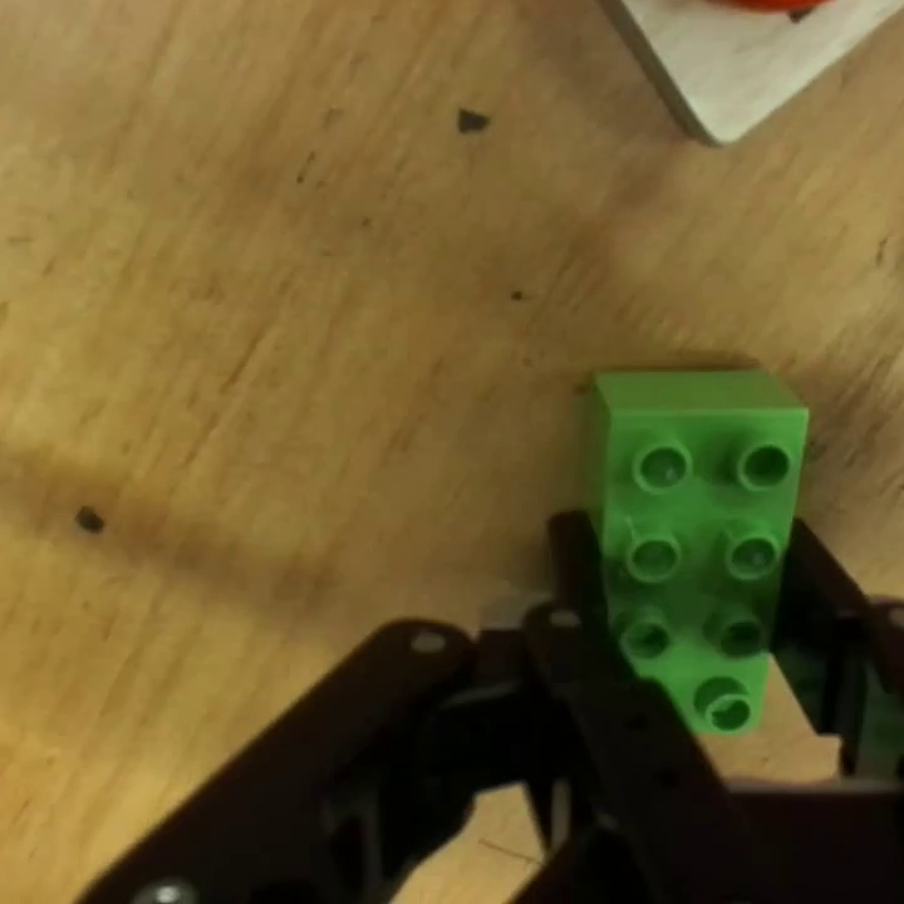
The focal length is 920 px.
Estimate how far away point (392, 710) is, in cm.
10.5
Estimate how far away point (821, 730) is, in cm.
14.0
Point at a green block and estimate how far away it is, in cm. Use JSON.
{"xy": [697, 428], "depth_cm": 14.2}
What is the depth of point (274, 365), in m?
0.149
